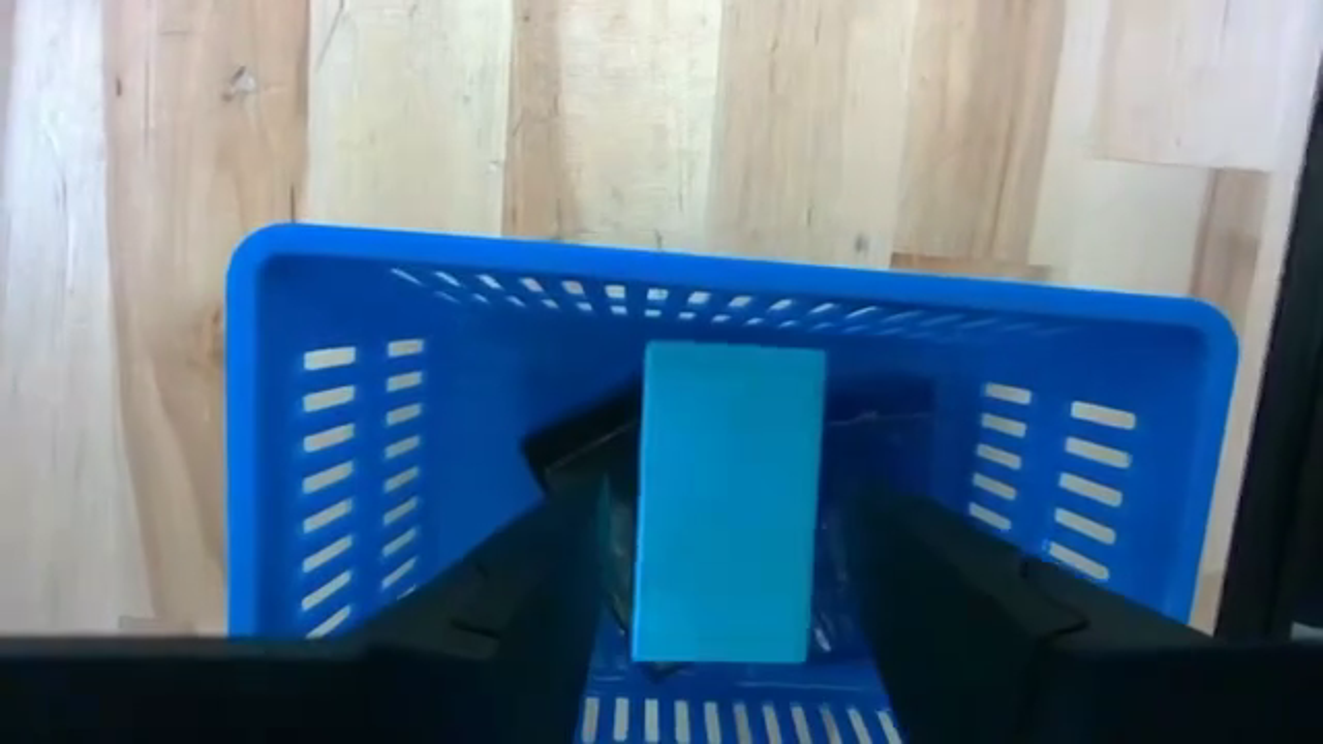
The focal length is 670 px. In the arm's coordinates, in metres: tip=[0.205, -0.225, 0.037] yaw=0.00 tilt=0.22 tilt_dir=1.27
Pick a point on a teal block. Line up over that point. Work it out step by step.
Teal block: at (732, 395)
Where the gripper would land: (716, 469)
Gap right in the image ≈ 0.004 m
Gap up in the image ≈ 0.014 m
Image right, in the arm's axes = (cos(yaw), sin(yaw)) = (cos(0.00), sin(0.00)) = (1.000, 0.000)
Image up, in the arm's axes = (-sin(yaw), cos(yaw)) = (0.000, 1.000)
Move = gap right × image right + gap up × image up = 0.004 × (1.000, 0.000) + 0.014 × (0.000, 1.000) = (0.004, 0.014) m
Target = tip + move = (0.205, -0.225) + (0.004, 0.014) = (0.209, -0.211) m
Length of the move = √(0.004² + 0.014²) = 0.015 m
Already lined up (within 0.02 m)? 0.015 < 0.02, so yes
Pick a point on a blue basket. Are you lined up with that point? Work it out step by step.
Blue basket: at (1026, 395)
Where the gripper would land: (716, 469)
Gap right in the image ≈ 0.069 m
Gap up in the image ≈ 0.011 m
Image right, in the arm's axes = (cos(yaw), sin(yaw)) = (cos(0.00), sin(0.00)) = (1.000, 0.000)
Image up, in the arm's axes = (-sin(yaw), cos(yaw)) = (0.000, 1.000)
Move = gap right × image right + gap up × image up = 0.069 × (1.000, 0.000) + 0.011 × (0.000, 1.000) = (0.069, 0.011) m
Target = tip + move = (0.205, -0.225) + (0.069, 0.011) = (0.274, -0.214) m
Length of the move = √(0.069² + 0.011²) = 0.070 m
Lined up (within 0.02 m)? 0.070 ≥ 0.02, so no
